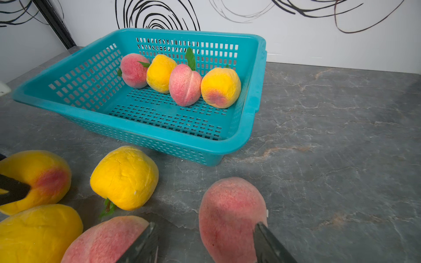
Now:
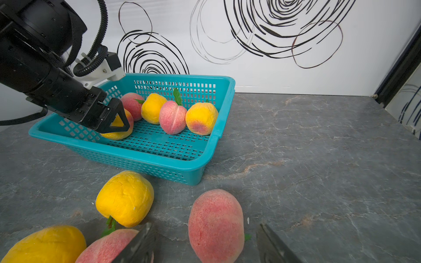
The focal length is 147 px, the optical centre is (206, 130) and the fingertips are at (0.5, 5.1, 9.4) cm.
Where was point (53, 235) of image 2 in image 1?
[40, 217]
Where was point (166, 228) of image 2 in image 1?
[172, 213]
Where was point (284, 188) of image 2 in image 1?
[311, 179]
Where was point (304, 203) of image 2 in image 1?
[336, 198]
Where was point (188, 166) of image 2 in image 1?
[214, 148]
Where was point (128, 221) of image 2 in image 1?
[128, 205]
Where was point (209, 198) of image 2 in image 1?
[228, 190]
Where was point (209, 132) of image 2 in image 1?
[227, 106]
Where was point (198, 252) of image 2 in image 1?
[212, 253]
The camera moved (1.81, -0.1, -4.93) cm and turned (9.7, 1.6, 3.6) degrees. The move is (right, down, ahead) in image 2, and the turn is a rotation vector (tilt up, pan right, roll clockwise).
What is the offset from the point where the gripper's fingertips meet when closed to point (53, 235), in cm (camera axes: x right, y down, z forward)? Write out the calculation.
Match in image 1: (40, 217)
Lens distortion: small
Without the rotation = (40, 217) rotated by (-9.7, -1.6, -3.6) degrees = (14, 272)
Disparity in x = 14 − 53 = -39 px
Pixels from centre = 14 − 206 = -192 px
Depth = (focal length × move right − pixels from centre × move ahead) / disparity = (147 × 1.81 − (-192) × (-4.93)) / (-39) = (266.07 − 946.56) / (-39) = -680.49 / (-39) = 17.4 cm
Right of the camera ≈ -18.1 cm
Down from the camera ≈ 11.5 cm
Offset = (right, down, depth) − fingertips = (-18.1, 11.5, 17.4) − (0.5, 5.1, 9.4) = (-18.6, 6.4, 8.0) cm
Between the fingers? no
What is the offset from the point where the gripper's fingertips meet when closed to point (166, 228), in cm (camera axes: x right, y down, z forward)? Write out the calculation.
Match in image 1: (172, 213)
Lens distortion: small
Without the rotation = (172, 213) rotated by (-9.7, -1.6, -3.6) degrees = (170, 253)
Disparity in y = 253 − 228 = 25 px
Pixels from centre = 253 − 130 = 123 px
Depth = (focal length × move down − pixels from centre × move ahead) / disparity = (147 × (-0.1) − 123 × (-4.93)) / 25 = (-14.7 − (-606.39)) / 25 = 591.69 / 25 = 23.7 cm
Right of the camera ≈ -6.4 cm
Down from the camera ≈ 14.7 cm
Offset = (right, down, depth) − fingertips = (-6.4, 14.7, 23.7) − (0.5, 5.1, 9.4) = (-6.9, 9.6, 14.3) cm
Between the fingers? no
